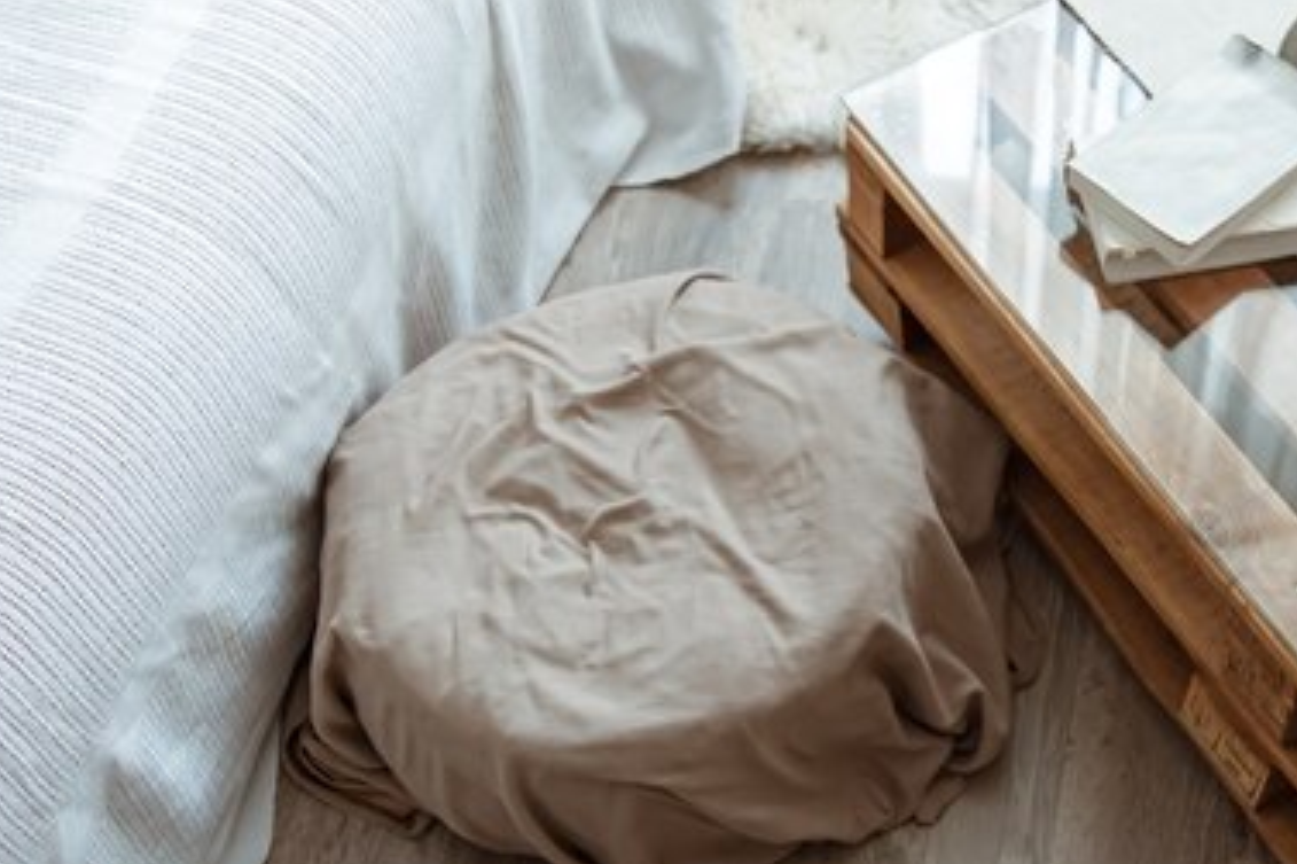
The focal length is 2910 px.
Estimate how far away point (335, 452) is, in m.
2.37
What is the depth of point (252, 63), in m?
2.27
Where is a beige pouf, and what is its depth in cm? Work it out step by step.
Location: (658, 590)
Endpoints: (321, 624), (995, 549)
Size in the image = sqrt((995 - 321)^2 + (624 - 549)^2) = 678 px
Physical size: about 54.2 cm
Distance = focal length * physical size / size in the image = 2910 * 54.2 / 678 = 232.6 cm
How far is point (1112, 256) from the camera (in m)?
2.28
